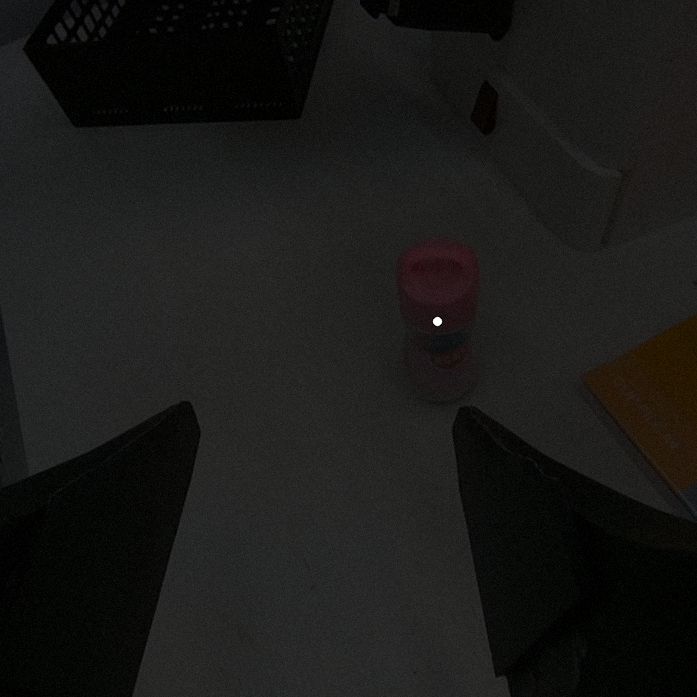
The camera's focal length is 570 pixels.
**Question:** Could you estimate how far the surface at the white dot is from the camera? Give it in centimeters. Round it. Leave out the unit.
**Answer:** 29

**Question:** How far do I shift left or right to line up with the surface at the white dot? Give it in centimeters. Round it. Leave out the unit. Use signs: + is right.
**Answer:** +5

